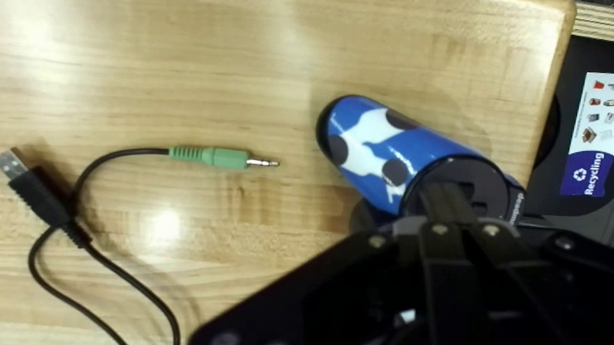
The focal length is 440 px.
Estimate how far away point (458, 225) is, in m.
0.134
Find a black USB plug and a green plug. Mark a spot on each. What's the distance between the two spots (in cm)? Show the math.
Black USB plug: pixel (46, 200), depth ≈ 20.8 cm
Green plug: pixel (222, 158), depth ≈ 20.7 cm
Offset across the image ≈ 8.6 cm
Depth offset = 20.8 − 20.7 = 0.1 cm
Distance = √(offset across the image² + depth offset²) = √(8.6² + 0.1²) = 8.6 cm
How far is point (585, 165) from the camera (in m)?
0.729
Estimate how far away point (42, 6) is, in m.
0.192
